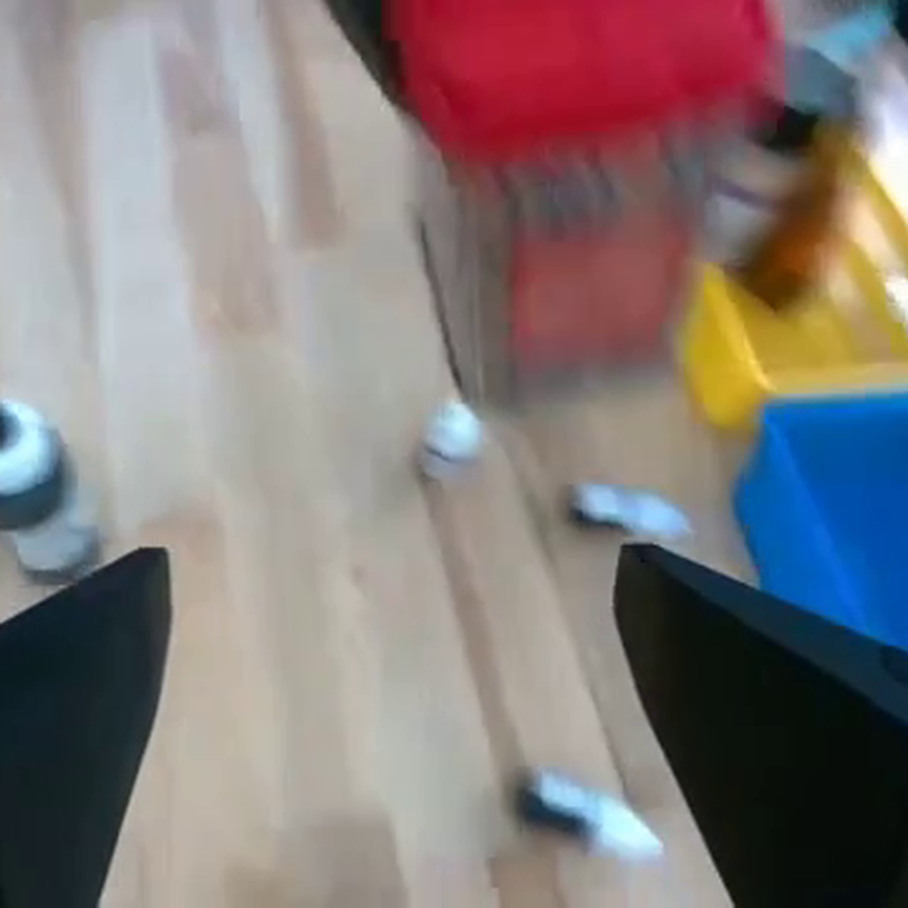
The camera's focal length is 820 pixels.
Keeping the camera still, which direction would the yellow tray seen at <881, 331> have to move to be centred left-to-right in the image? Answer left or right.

Left.

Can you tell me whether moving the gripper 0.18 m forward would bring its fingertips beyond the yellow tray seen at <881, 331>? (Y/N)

N.

